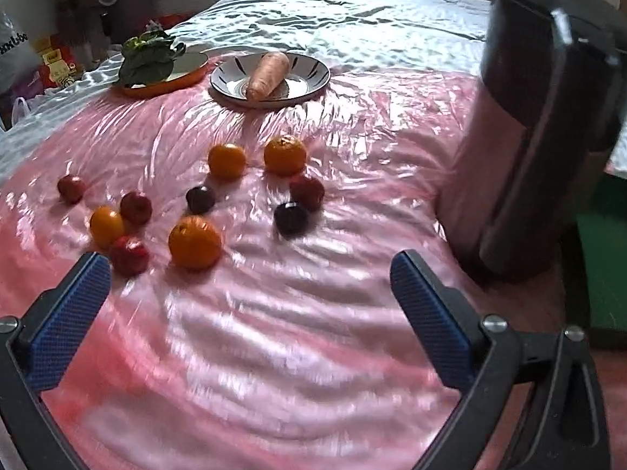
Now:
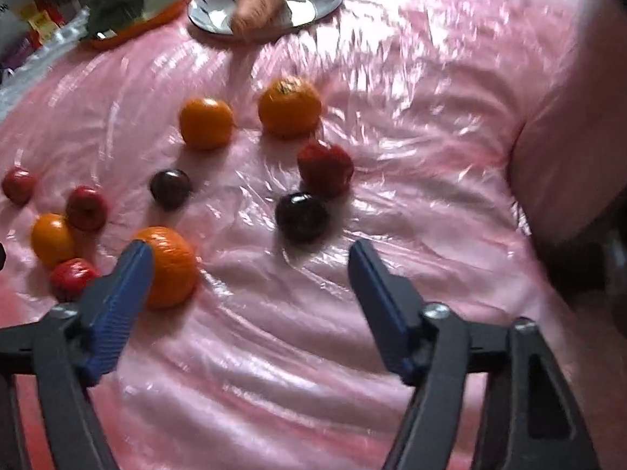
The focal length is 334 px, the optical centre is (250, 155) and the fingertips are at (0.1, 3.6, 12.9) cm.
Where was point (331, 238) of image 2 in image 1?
[308, 230]
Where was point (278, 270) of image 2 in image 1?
[275, 246]
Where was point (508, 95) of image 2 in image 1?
[441, 154]
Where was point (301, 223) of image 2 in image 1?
[290, 222]
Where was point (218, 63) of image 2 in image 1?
[234, 121]
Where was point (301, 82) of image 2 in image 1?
[294, 139]
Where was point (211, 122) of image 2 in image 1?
[232, 159]
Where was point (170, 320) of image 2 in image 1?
[203, 274]
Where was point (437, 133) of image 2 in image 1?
[383, 175]
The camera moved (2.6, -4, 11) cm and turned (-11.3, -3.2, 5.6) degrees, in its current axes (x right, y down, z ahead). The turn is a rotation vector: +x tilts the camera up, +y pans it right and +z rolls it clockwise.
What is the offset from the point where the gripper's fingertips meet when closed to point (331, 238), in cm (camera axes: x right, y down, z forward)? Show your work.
In image 1: (308, 230)
Lens distortion: small
Without the rotation = (308, 230) rotated by (11.3, 3.2, -5.6) degrees = (330, 157)
Shift in y = 157 - 238 = -81 px
Pixels from centre = 157 - 155 = 2 px
Depth = (focal length * move down - pixels from centre * move ahead) / shift = (334 * (-4) - 2 * 11) / (-81) = (-1336 - 22) / (-81) = -1358 / (-81) = 16.8 cm
Right of the camera ~ 4.3 cm
Down from the camera ~ 4.4 cm
Offset = (right, down, depth) - fingertips = (4.3, 4.4, 16.8) - (0.1, 3.6, 12.9) = (4.2, 0.8, 3.9) cm
Would the fingertips close on that exact spot? no
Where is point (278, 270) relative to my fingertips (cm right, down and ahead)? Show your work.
In image 1: (275, 246)
Lens distortion: small
Without the rotation = (275, 246) rotated by (11.3, 3.2, -5.6) degrees = (298, 175)
Shift in y = 175 - 270 = -95 px
Pixels from centre = 175 - 155 = 20 px
Depth = (focal length * move down - pixels from centre * move ahead) / shift = (334 * (-4) - 20 * 11) / (-95) = (-1336 - 220) / (-95) = -1556 / (-95) = 16.4 cm
Right of the camera ~ 1.4 cm
Down from the camera ~ 5.9 cm
Offset = (right, down, depth) - fingertips = (1.4, 5.9, 16.4) - (0.1, 3.6, 12.9) = (1.3, 2.3, 3.5) cm
Would the fingertips close on that exact spot? no
